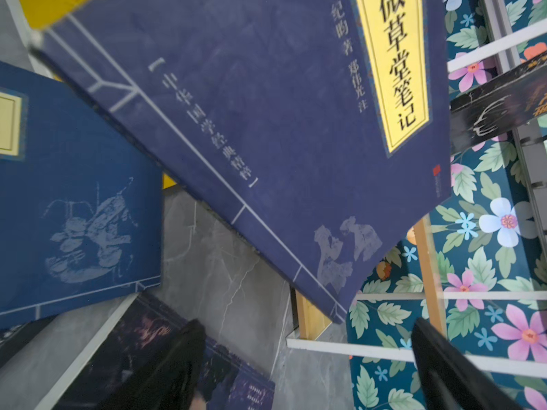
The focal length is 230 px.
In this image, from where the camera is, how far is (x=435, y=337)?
0.067 meters

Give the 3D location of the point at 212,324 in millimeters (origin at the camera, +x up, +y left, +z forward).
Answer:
(-118, 62, 260)

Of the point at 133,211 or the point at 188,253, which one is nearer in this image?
the point at 133,211

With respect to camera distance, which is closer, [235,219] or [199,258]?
[235,219]

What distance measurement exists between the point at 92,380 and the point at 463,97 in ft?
1.279

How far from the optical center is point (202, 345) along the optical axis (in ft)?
0.300

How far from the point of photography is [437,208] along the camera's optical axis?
1.514 ft

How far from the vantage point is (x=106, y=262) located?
17.7cm

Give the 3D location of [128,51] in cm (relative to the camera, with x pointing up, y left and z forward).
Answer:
(3.9, 3.8, 6.7)

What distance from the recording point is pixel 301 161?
0.112m

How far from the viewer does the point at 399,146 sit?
0.466 ft

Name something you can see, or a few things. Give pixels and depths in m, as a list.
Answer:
- raised navy cover (264, 142): 0.098 m

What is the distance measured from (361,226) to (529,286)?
1.536 feet

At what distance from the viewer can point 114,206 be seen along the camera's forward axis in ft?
0.596

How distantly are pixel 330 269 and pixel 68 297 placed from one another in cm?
16.3

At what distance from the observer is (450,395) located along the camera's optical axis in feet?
0.188

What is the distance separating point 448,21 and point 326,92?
0.643m

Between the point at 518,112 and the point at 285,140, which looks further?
the point at 518,112
